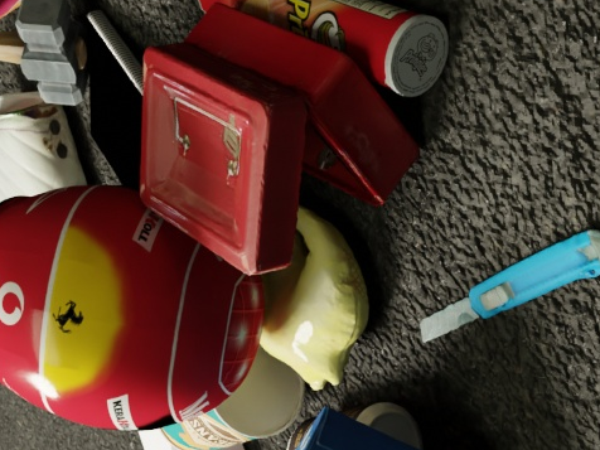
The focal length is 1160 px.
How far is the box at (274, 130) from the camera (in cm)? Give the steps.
Edge pixels: (141, 200), (355, 64)
Real size ≈ 18.0 cm
Apparent size = √((355 - 141)² + (200 - 64)²) = 254 px
Distance from the camera = focal length × real size / apparent size = 1160 × 18.0 / 254 = 82.2 cm
